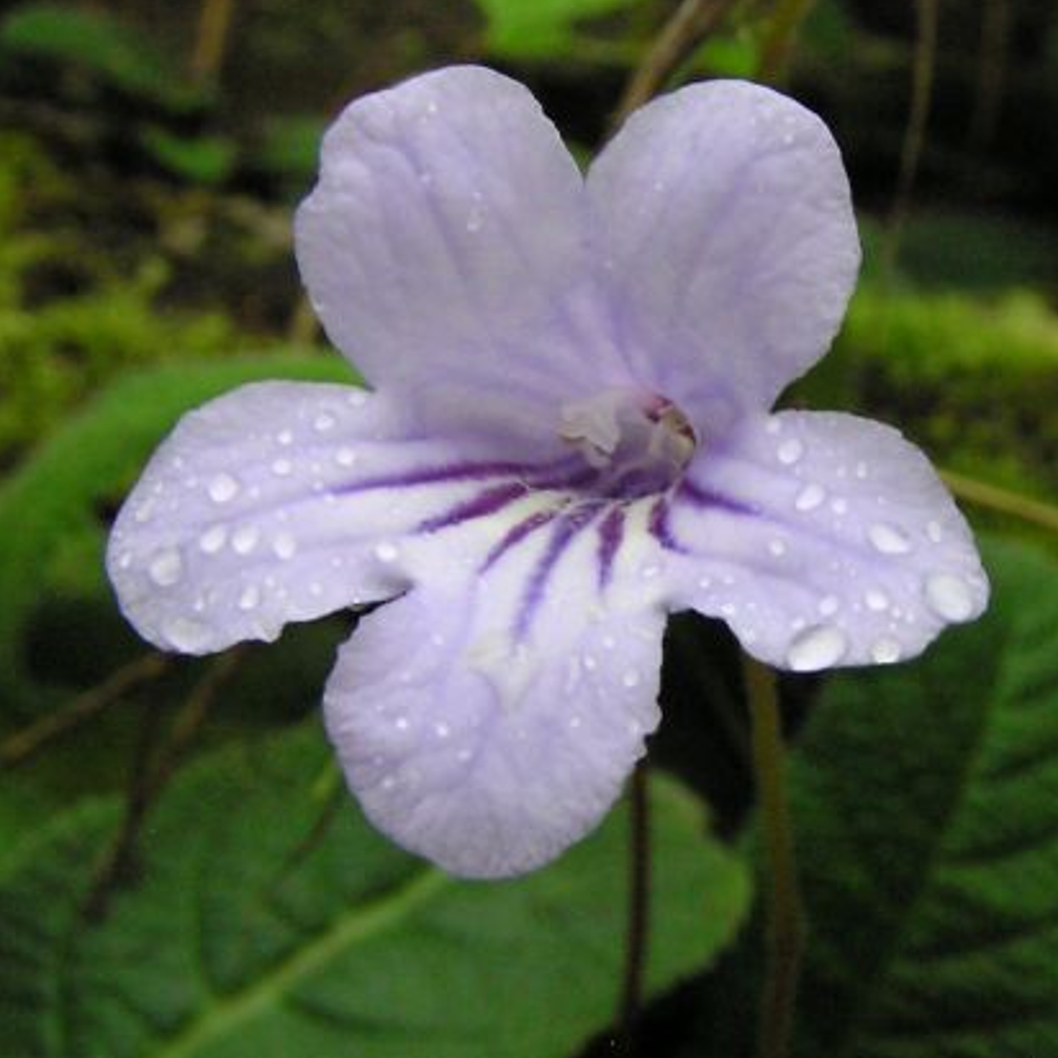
**Question:** Need depth of the purple veined petal at [281, 512] from the camera. [cm] Format: JSON
**Answer:** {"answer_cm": 12.5}

**Question:** The green leaf at [75, 504] is how far from the camera (cm)? Format: JSON
**Answer:** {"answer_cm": 18.0}

